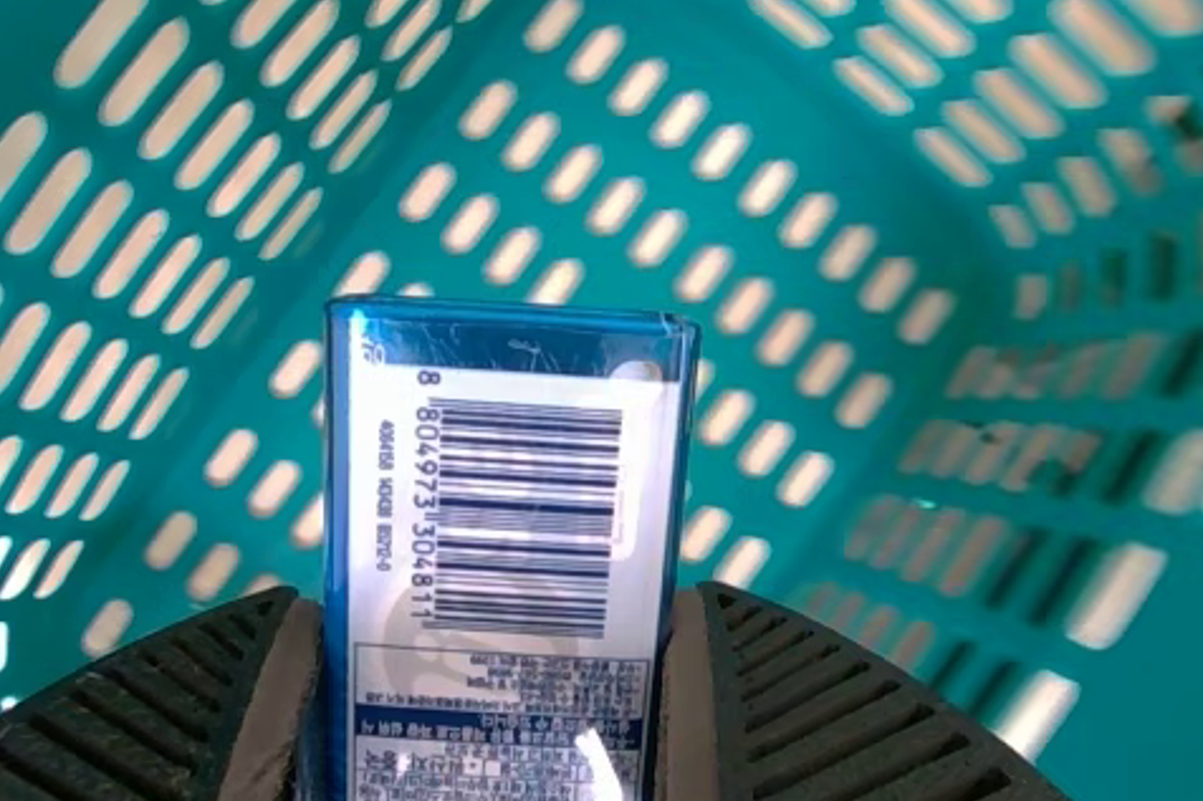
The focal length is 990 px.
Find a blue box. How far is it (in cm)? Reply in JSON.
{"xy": [511, 329], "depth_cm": 10.6}
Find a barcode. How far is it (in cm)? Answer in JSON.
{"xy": [524, 516], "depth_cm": 11.1}
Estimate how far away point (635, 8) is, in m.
0.321
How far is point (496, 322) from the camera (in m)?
0.106
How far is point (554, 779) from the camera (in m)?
0.119
